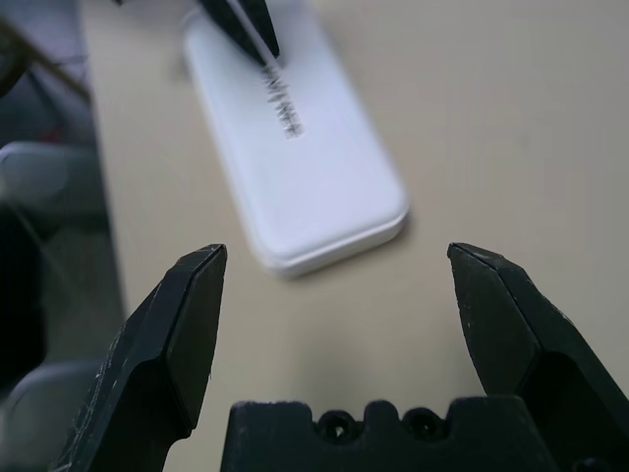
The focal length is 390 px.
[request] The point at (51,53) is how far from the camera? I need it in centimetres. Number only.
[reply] 134.6
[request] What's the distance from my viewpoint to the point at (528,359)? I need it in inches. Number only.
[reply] 3.1
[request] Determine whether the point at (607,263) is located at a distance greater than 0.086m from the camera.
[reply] Yes
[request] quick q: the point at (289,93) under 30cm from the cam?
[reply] Yes
